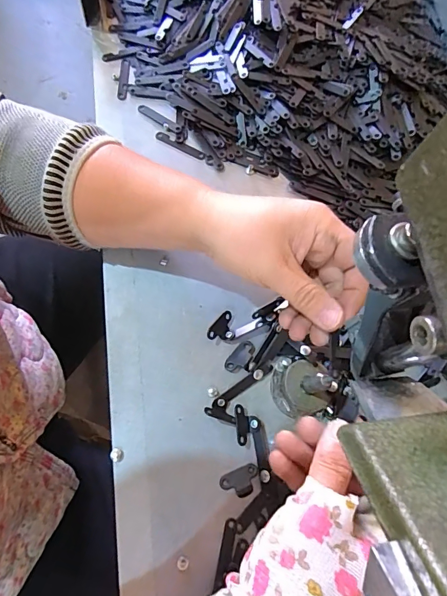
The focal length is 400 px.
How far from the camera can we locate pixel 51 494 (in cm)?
38.0

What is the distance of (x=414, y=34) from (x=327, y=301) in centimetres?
36.2

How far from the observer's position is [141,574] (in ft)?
0.905

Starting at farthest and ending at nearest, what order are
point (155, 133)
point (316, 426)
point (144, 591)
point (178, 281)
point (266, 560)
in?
point (155, 133) > point (178, 281) > point (144, 591) > point (316, 426) > point (266, 560)

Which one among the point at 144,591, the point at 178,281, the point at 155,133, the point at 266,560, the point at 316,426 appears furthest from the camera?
the point at 155,133

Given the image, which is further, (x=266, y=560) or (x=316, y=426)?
(x=316, y=426)

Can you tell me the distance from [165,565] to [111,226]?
0.242m

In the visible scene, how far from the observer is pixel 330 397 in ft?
1.034

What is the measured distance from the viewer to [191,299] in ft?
1.118

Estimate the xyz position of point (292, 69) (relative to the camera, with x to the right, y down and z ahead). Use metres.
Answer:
(0.069, -0.230, 0.403)

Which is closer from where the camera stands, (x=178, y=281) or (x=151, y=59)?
(x=178, y=281)

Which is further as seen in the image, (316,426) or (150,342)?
(150,342)

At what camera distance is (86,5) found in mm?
400

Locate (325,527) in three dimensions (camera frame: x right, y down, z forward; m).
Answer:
(0.049, 0.110, 0.198)

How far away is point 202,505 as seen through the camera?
29.5 centimetres

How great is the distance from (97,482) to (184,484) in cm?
20.3

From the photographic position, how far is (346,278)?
0.860ft

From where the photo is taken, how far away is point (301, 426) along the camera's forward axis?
25.0 centimetres

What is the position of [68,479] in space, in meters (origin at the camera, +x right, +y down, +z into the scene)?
(-0.157, 0.182, 0.406)

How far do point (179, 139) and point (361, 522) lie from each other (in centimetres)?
34.2

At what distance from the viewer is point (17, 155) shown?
0.938ft

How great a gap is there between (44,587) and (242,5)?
62.3 centimetres

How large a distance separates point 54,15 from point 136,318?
1.642 meters
